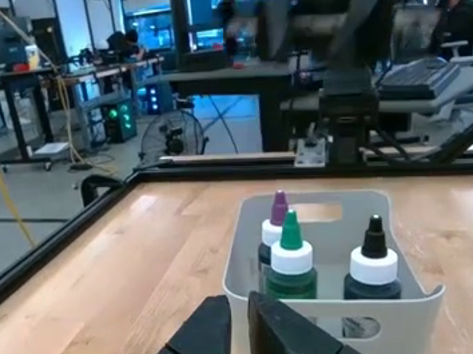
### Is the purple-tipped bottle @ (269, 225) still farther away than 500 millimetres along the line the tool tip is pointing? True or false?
False

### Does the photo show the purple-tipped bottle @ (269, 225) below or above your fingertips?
Above

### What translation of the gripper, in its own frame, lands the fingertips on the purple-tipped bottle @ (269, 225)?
45 millimetres right, then 53 millimetres down, then 211 millimetres forward

